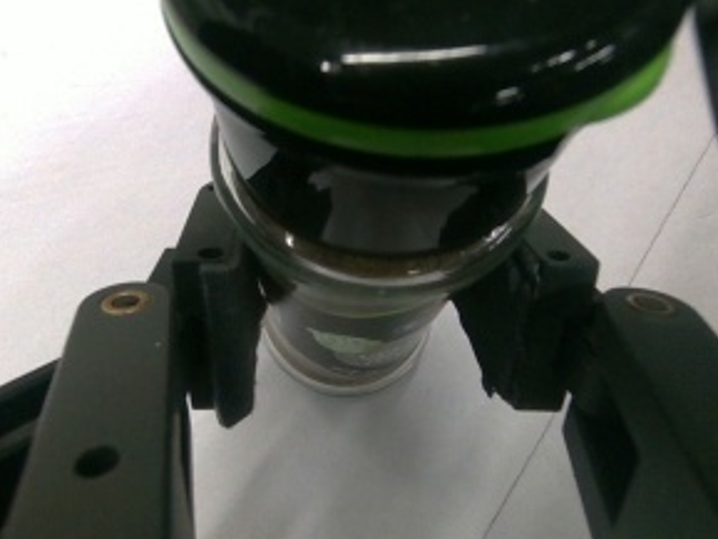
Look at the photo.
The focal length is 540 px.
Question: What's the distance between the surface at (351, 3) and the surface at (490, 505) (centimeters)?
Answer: Approximately 11.9 cm

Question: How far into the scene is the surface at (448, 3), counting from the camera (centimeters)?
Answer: Approximately 3.1 cm

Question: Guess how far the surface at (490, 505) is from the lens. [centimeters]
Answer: Approximately 12.3 cm

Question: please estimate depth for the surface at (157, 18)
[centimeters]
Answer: Approximately 17.0 cm

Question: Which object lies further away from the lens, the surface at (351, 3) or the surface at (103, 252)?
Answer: The surface at (103, 252)

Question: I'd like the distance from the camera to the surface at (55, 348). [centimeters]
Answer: Approximately 12.7 cm

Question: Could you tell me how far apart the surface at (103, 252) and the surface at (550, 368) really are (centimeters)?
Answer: Approximately 11.8 cm

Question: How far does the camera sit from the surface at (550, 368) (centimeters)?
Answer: Approximately 6.4 cm

